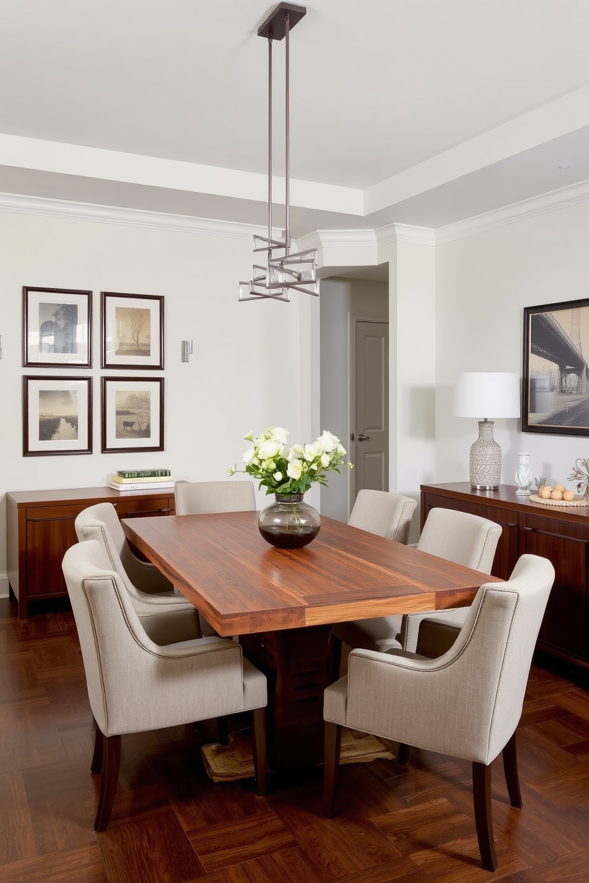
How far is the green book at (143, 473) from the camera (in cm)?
476.6
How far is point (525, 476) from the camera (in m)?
4.02
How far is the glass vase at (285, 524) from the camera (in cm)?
271.5
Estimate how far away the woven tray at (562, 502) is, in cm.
359.6
